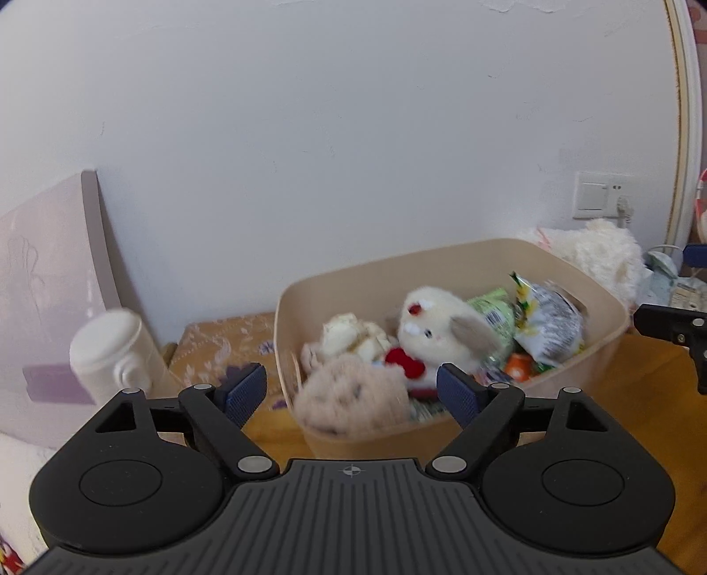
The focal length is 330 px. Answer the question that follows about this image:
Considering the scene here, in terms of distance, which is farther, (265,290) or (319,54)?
(265,290)

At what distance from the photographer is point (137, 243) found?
1.440 ft

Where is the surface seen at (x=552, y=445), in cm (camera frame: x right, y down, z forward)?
(4.7, 3.6, 6.0)

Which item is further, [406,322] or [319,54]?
[319,54]

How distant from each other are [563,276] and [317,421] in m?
0.288

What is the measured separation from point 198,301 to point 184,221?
0.136 metres

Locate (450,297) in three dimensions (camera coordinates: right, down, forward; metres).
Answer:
(0.082, 0.006, 0.267)

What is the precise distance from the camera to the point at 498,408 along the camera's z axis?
84 millimetres

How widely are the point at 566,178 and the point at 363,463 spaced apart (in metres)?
0.576

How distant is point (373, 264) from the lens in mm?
340

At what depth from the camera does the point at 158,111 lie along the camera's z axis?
0.350 meters

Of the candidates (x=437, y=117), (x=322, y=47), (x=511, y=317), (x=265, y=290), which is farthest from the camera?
(x=265, y=290)

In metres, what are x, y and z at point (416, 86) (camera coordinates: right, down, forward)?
(0.087, -0.271, 0.375)

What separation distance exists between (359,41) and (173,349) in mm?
505

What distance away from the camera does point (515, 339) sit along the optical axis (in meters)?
0.285

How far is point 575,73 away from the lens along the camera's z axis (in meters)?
0.359

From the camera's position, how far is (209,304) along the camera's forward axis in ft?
1.649

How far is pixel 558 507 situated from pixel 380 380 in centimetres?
14.6

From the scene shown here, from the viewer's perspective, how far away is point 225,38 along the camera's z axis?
31.5 centimetres

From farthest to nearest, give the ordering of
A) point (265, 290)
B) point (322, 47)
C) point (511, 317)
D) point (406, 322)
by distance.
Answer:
point (265, 290), point (322, 47), point (511, 317), point (406, 322)

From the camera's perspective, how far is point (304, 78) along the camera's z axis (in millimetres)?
358

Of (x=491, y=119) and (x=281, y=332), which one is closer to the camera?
(x=281, y=332)

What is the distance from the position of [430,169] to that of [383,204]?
0.085 meters
